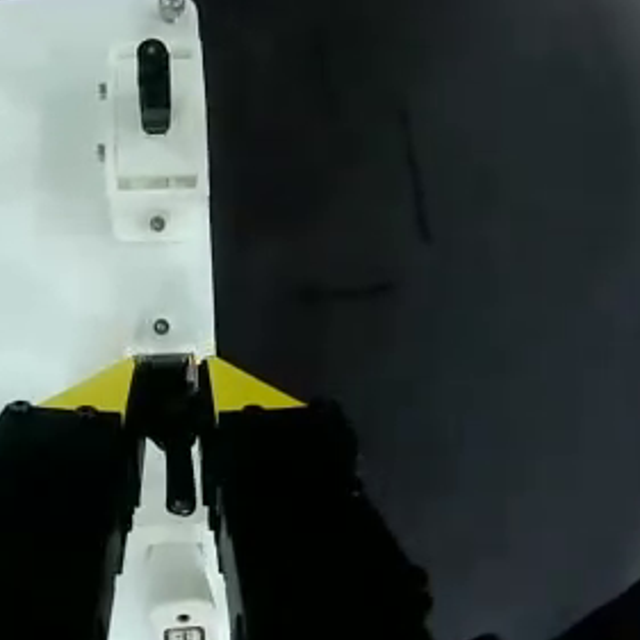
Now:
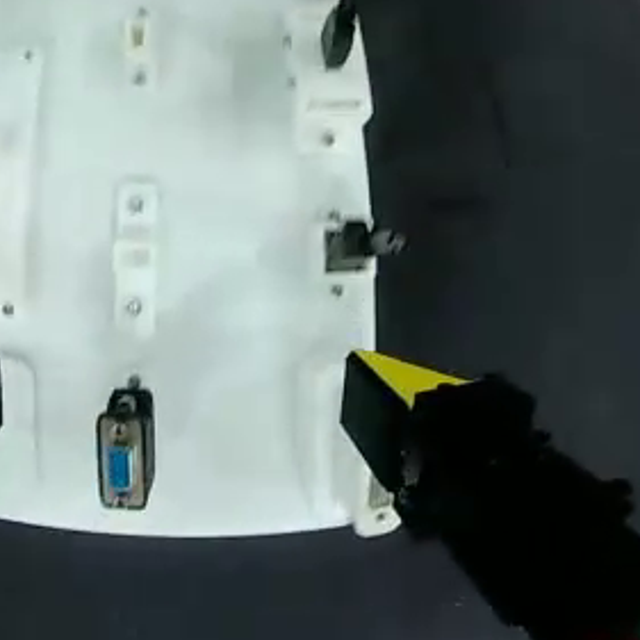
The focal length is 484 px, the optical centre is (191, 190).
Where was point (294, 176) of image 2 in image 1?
[112, 271]
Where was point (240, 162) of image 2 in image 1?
[44, 254]
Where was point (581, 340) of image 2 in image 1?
[509, 437]
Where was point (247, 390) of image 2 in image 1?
hidden
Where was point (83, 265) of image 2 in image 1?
out of view
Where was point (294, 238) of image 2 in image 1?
[111, 350]
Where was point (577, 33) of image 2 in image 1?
[519, 54]
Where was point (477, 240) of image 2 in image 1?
[368, 338]
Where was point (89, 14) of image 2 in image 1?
out of view
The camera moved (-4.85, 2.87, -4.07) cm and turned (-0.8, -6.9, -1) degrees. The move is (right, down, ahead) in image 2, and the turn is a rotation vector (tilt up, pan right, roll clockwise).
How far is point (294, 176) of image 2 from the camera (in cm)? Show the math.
Match in image 1: (112, 271)
Lens distortion: small
Corrected for the turn = (112, 271) rotated by (0.8, 6.9, 1) degrees = (170, 262)
Shift in x = 170 − 294 = -124 px
Pixels from centre = 170 − 191 = -21 px
Depth = (focal length × move right − pixels from centre × move ahead) / shift = (484 × (-4.85) − (-21) × (-4.07)) / (-124) = (-2347.4 − 85.47) / (-124) = -2432.87 / (-124) = 19.6 cm
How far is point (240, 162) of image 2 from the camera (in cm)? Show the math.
Match in image 1: (44, 254)
Lens distortion: small
Corrected for the turn = (44, 254) rotated by (0.8, 6.9, 1) degrees = (105, 243)
Shift in x = 105 − 240 = -135 px
Pixels from centre = 105 − 191 = -86 px
Depth = (focal length × move right − pixels from centre × move ahead) / shift = (484 × (-4.85) − (-86) × (-4.07)) / (-135) = (-2347.4 − 350.02) / (-135) = -2697.42 / (-135) = 20.0 cm
